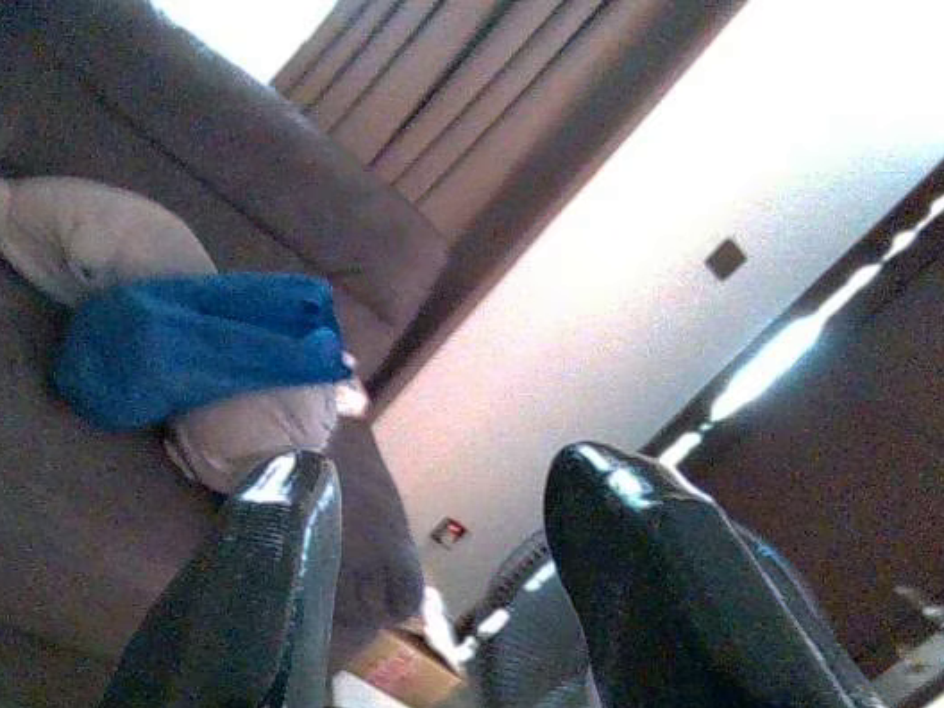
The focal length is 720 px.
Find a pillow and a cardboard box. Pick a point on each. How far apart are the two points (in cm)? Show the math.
Pillow: at (81, 236), depth ≈ 98.9 cm
Cardboard box: at (399, 665), depth ≈ 111.4 cm
Difference in the image plane ≈ 76.8 cm
Depth difference = 111.4 − 98.9 = 12.5 cm
Total distance = √(difference in the image plane² + depth difference²) = √(76.8² + 12.5²) = 77.8 cm
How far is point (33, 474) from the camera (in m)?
0.805
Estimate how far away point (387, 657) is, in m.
1.104
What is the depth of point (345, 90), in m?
1.302
